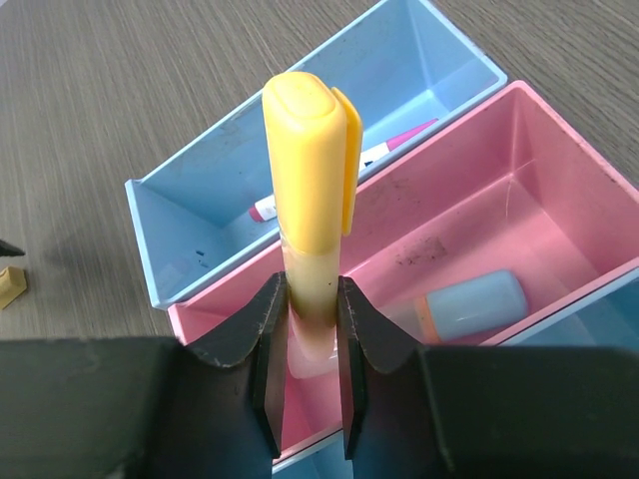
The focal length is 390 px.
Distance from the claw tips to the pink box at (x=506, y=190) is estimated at 0.115 meters.
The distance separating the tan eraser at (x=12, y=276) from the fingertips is 0.300 meters.
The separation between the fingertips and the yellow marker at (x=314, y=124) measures 0.084 meters.
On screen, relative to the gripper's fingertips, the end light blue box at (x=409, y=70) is higher.
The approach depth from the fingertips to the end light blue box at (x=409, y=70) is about 0.120 meters.
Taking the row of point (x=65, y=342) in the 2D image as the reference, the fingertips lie above it.
